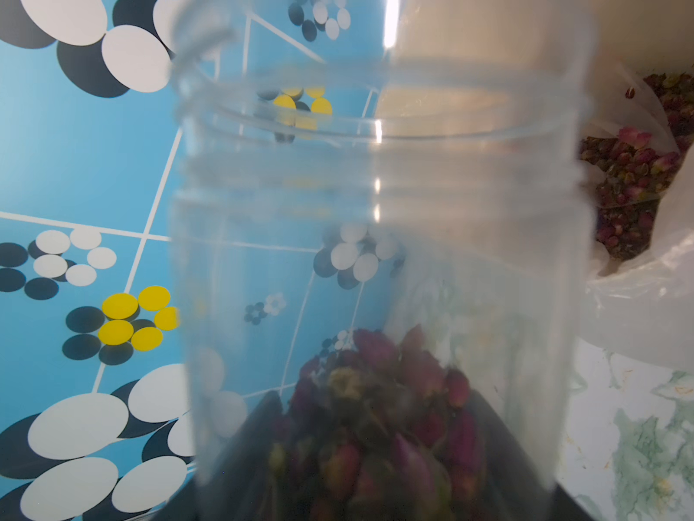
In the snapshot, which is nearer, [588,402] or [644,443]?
[644,443]

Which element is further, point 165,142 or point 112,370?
point 112,370

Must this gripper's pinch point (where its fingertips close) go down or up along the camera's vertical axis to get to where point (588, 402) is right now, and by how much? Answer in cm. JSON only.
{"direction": "down", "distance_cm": 9.9}

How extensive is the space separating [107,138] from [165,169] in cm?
5.6

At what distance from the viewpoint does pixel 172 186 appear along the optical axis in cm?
35.9

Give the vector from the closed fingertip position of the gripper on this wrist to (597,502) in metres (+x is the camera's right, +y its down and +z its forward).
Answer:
(0.254, 0.190, 0.201)

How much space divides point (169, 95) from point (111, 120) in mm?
62

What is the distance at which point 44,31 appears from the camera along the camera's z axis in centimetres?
27.2

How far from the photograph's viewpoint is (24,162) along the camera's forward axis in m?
0.298

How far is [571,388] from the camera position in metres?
0.321

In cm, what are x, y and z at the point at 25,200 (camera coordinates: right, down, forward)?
(-31.6, -5.6, 30.8)

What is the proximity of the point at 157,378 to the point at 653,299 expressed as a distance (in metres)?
0.523

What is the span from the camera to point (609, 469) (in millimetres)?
292

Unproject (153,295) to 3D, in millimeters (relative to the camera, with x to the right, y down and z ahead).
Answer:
(-246, 40, 394)

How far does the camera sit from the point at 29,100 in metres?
0.284

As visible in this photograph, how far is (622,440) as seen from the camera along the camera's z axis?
0.932 feet

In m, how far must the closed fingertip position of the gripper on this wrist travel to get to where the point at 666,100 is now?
0.360

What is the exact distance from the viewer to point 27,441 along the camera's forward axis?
38.7cm

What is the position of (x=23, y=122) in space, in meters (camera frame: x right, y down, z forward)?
(-0.301, -0.122, 0.288)

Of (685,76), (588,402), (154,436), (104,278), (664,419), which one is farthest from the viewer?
(154,436)

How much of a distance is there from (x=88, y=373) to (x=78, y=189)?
0.215 m

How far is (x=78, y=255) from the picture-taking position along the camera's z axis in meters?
0.343

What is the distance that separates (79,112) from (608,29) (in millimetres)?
500

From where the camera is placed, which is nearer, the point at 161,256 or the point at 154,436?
the point at 161,256

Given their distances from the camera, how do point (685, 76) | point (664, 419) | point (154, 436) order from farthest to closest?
point (154, 436), point (664, 419), point (685, 76)

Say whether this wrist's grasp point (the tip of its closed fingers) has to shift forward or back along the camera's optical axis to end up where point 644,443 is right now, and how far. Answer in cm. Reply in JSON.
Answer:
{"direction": "forward", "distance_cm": 17.3}

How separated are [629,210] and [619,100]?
0.100m
